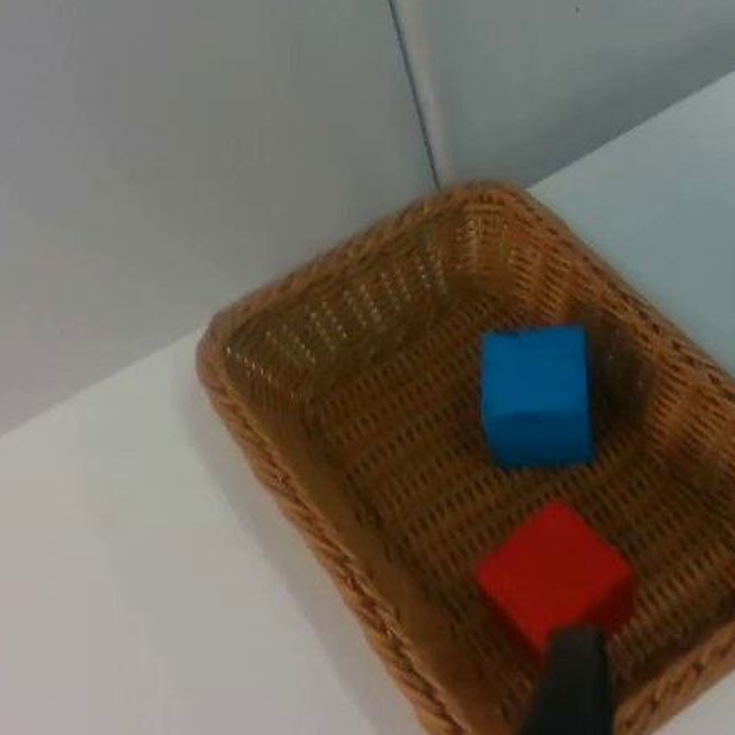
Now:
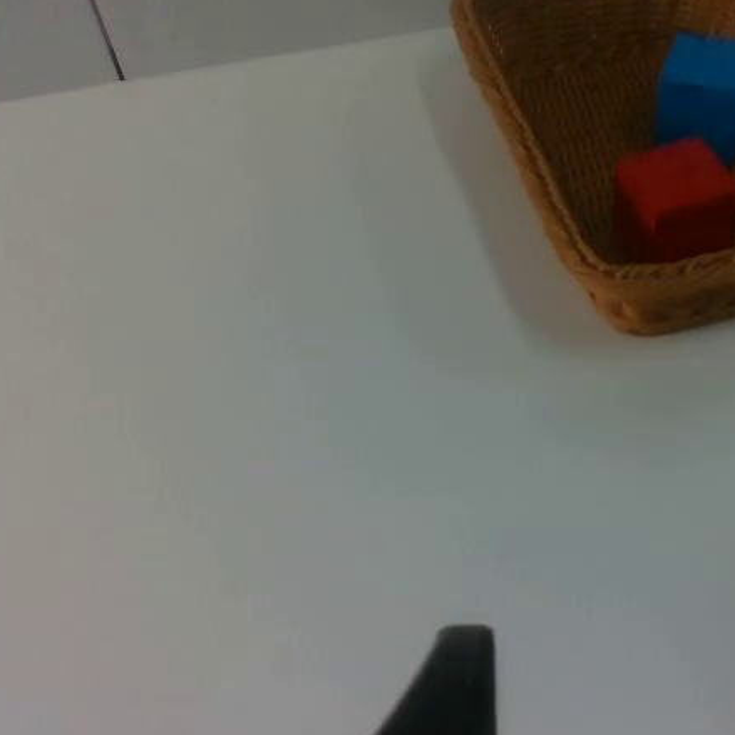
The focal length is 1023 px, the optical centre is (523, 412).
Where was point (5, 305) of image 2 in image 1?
out of view
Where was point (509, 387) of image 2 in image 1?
out of view
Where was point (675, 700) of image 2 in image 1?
out of view
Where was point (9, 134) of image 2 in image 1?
out of view
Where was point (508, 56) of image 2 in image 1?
[286, 381]
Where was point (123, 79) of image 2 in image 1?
out of view
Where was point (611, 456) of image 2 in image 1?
out of view
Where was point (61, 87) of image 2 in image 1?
out of view
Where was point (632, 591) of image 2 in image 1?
out of view
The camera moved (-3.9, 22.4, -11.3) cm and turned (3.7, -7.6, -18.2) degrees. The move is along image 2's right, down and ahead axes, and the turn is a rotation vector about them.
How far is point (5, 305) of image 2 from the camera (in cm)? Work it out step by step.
In image 1: out of view, so can't triangulate
Estimated depth ≈ 57.4 cm
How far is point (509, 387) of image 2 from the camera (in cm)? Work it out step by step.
In image 1: out of view, so can't triangulate
Estimated depth ≈ 52.5 cm
